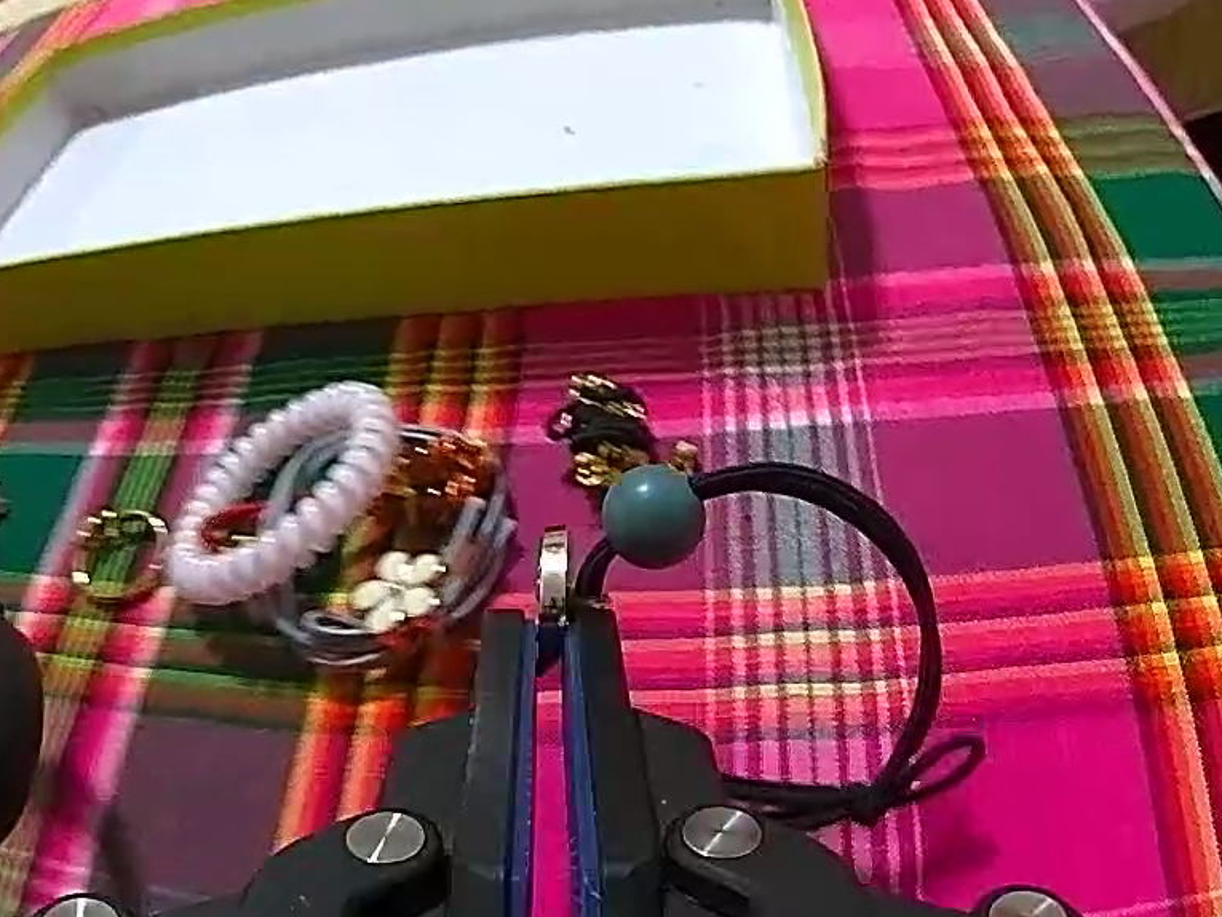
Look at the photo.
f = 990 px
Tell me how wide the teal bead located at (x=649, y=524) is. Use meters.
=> 0.013 meters
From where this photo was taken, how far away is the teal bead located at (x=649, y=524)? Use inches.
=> 4.8 inches
